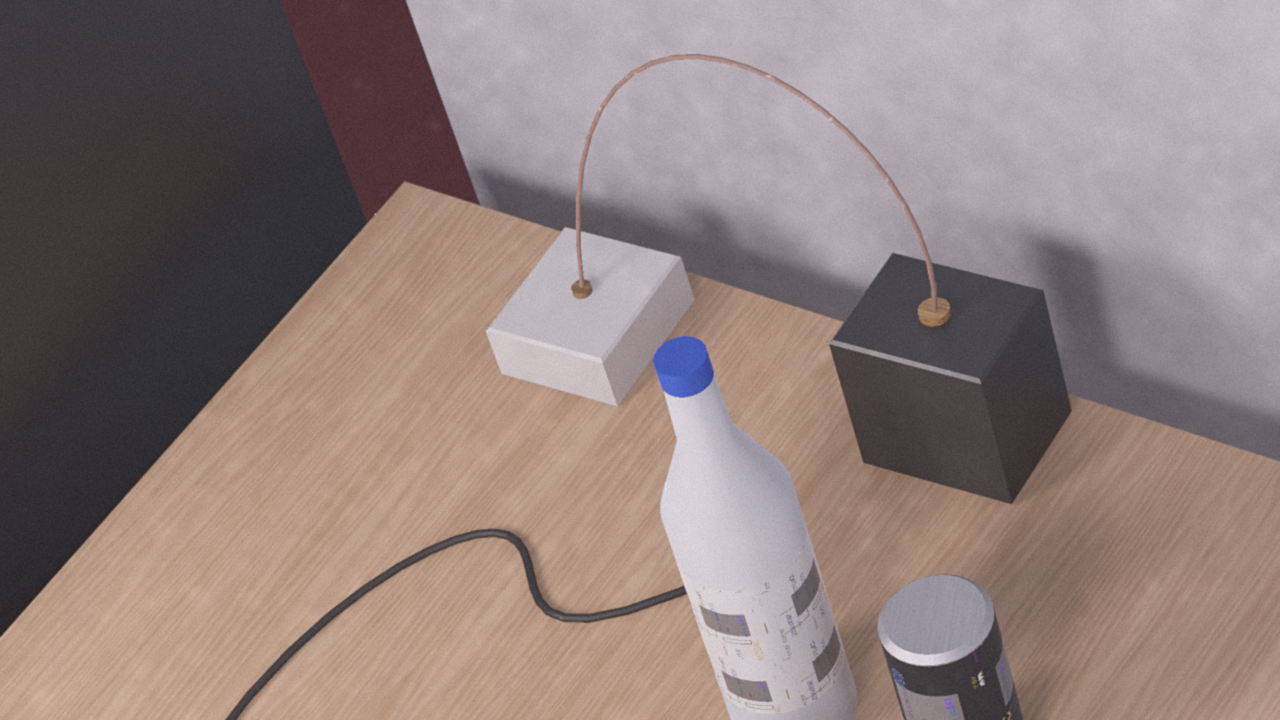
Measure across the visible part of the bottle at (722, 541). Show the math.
True span ≈ 7.4 cm
Opposite edges: (675, 556), (802, 516)
Span in pixels = √((802 - 675)² + (556 - 516)²) = 133 px
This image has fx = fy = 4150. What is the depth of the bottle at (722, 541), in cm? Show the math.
Depth = focal length · true span / span in pixels = 4150 · 7.4 / 133 = 230.9 cm
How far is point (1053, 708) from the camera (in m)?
2.40
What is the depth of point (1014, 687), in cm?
235.2
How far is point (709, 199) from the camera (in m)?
2.78
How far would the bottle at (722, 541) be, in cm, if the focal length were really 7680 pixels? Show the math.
Depth = focal length · true span / span in pixels = 7680 · 7.4 / 133 = 427.3 cm
